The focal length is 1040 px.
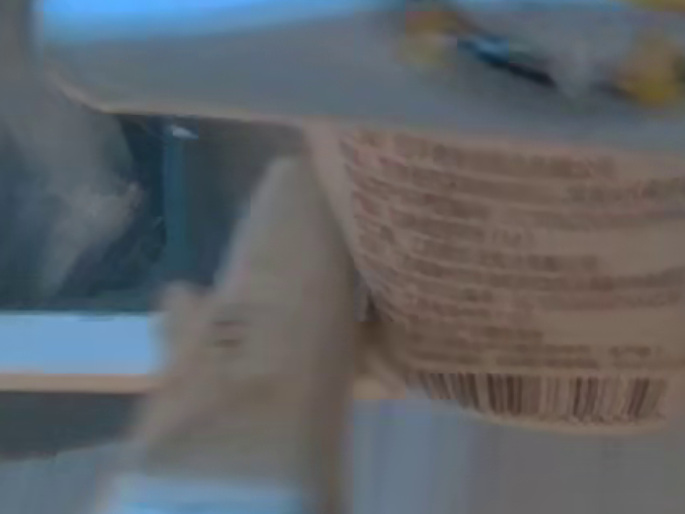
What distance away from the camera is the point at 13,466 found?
0.28 metres

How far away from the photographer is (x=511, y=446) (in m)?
0.26

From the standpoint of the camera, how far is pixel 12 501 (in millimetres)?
278

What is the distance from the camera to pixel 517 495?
251 mm

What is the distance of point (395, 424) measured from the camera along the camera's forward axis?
0.27 meters
